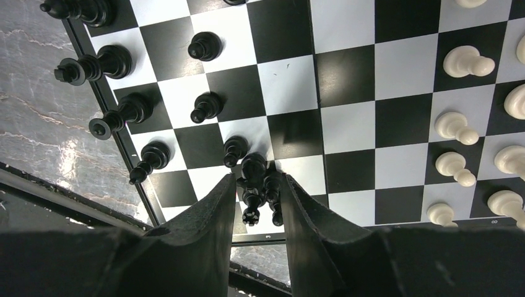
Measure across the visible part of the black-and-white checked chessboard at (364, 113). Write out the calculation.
Real span: about 21.1 cm
Edge pixels: (153, 113), (506, 113)
Span in pixels = 506 - 153 = 353 px
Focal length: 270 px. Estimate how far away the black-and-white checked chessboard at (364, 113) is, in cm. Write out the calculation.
Depth = focal length * real span / span in pixels = 270 * 21.1 / 353 = 16.1 cm
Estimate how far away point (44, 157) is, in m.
0.221
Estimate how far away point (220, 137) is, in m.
0.176
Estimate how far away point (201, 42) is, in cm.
13.9
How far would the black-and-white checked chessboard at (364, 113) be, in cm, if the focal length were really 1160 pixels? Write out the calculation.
Depth = focal length * real span / span in pixels = 1160 * 21.1 / 353 = 69.3 cm
